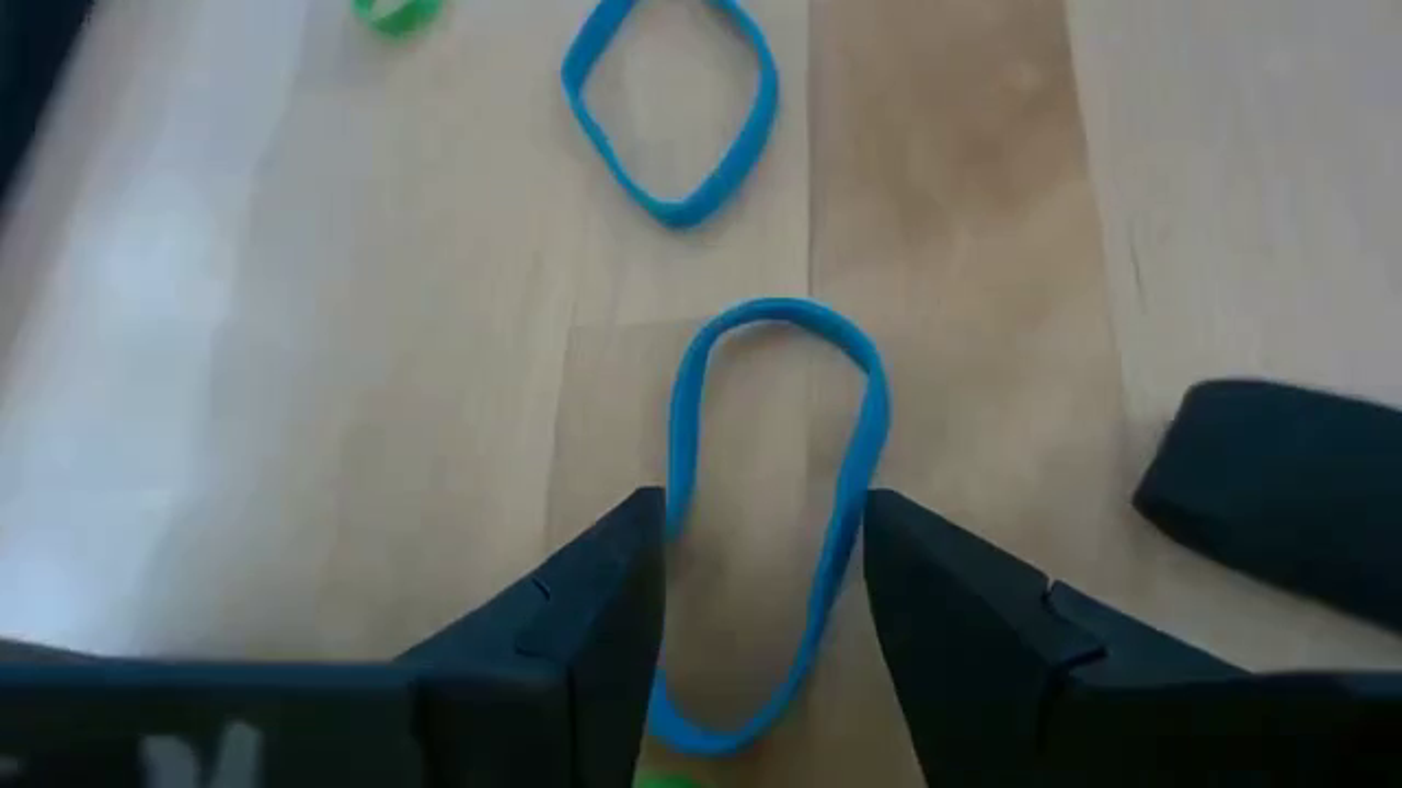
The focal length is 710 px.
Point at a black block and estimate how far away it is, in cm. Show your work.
Pixel: (1289, 493)
Opposite edges: (1261, 580), (1332, 394)
Size in the image = sqrt((1332 - 1261)**2 + (580 - 394)**2) = 199 px
Physical size ~ 2.4 cm
Distance = focal length * physical size / size in the image = 710 * 2.4 / 199 = 8.6 cm
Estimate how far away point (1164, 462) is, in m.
0.091
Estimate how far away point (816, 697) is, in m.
0.103
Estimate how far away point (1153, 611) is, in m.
0.093
